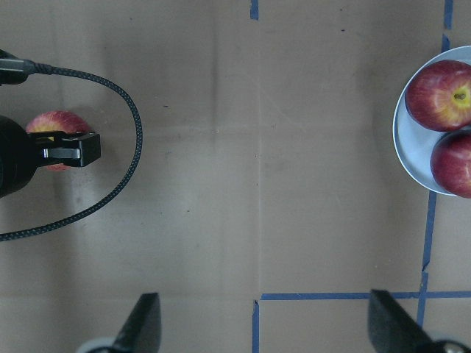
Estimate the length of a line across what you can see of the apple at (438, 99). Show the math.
True span: about 7.5 cm
Edge pixels: (438, 62), (438, 130)
Span in pixels = 130 - 62 = 68 px
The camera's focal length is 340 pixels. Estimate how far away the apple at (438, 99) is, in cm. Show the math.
Distance from the camera = focal length * true span / span in pixels = 340 * 7.5 / 68 = 37.5 cm
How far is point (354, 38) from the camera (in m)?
0.42
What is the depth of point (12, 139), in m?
0.28
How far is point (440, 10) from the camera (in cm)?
41.2
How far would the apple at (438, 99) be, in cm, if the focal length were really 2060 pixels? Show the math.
Distance from the camera = focal length * true span / span in pixels = 2060 * 7.5 / 68 = 227.2 cm
